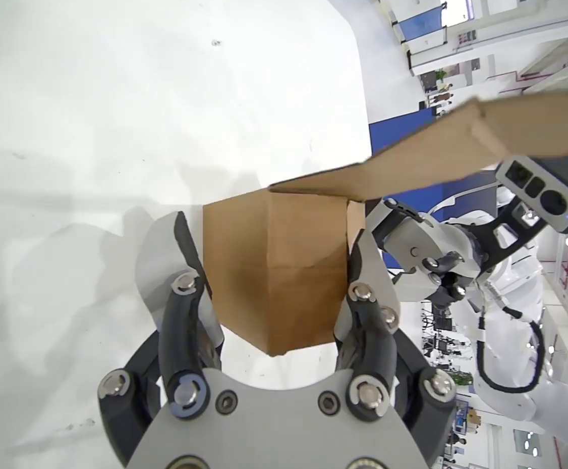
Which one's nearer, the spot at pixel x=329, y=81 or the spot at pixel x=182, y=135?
the spot at pixel x=182, y=135
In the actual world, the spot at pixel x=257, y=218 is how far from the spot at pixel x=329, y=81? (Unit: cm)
roughly 35 centimetres
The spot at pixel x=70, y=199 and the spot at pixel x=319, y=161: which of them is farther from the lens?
the spot at pixel x=319, y=161
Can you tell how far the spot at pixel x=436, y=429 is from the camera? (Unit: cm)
roughly 6 centimetres
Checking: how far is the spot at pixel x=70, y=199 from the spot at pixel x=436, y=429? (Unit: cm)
roughly 17 centimetres
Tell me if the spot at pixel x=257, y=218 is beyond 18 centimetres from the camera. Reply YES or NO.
NO
